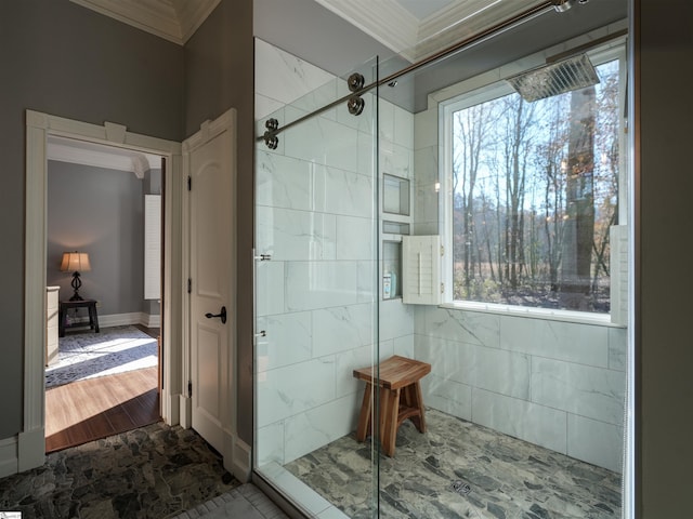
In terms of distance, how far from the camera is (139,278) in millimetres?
6375

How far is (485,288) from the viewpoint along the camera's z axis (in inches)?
68.6

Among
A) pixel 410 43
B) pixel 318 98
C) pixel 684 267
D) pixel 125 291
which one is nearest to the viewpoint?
pixel 684 267

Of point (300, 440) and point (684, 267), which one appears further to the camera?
point (300, 440)

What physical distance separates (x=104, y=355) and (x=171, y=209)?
2.91 metres

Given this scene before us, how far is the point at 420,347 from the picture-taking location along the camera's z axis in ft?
5.91

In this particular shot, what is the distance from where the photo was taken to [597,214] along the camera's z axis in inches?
58.3

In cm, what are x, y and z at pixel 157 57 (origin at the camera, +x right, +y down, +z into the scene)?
(-139, -148, 256)

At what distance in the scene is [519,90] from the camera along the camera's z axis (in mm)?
1681

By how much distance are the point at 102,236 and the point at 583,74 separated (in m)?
6.94

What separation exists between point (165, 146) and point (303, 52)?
1247 mm

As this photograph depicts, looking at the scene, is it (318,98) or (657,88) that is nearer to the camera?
(657,88)

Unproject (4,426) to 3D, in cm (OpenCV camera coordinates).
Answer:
(-195, 95, 199)

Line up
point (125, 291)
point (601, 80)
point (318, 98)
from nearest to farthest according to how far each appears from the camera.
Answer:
point (601, 80) < point (318, 98) < point (125, 291)

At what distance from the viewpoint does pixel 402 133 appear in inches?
72.1

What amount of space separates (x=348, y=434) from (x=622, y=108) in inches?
79.6

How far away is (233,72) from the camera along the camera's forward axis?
2.10 m

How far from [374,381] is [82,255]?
5901mm

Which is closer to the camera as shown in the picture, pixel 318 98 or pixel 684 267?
pixel 684 267

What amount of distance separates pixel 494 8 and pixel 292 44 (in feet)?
4.31

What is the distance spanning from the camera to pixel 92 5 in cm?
226

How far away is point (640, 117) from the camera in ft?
2.92

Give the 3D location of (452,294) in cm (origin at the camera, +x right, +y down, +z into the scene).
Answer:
(54, 18, 178)
